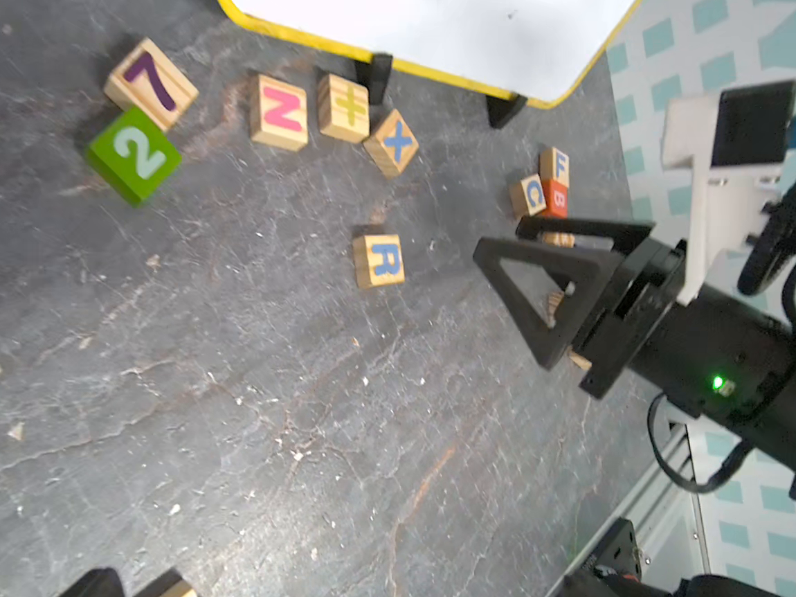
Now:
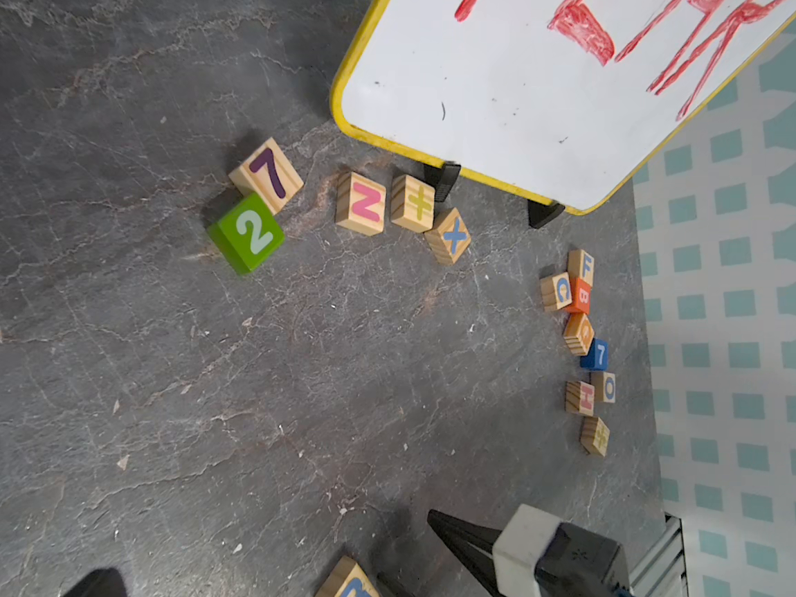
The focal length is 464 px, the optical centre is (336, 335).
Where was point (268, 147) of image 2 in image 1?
[144, 50]
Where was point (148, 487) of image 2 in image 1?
[53, 456]
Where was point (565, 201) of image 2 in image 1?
[527, 92]
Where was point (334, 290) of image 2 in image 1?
[258, 216]
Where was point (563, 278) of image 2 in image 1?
[533, 180]
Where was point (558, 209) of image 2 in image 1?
[520, 102]
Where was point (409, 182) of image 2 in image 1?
[335, 83]
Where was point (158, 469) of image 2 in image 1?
[63, 435]
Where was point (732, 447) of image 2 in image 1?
hidden
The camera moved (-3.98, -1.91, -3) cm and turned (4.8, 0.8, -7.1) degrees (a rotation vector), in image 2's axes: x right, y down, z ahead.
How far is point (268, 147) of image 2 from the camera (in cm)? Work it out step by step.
Match in image 1: (144, 50)
Lens distortion: small, but non-square pixels can throw off triangulation
Depth by eye: about 25.4 cm
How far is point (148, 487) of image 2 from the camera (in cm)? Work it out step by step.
Match in image 1: (53, 456)
Lens distortion: small, but non-square pixels can throw off triangulation
Depth by eye: about 22.2 cm
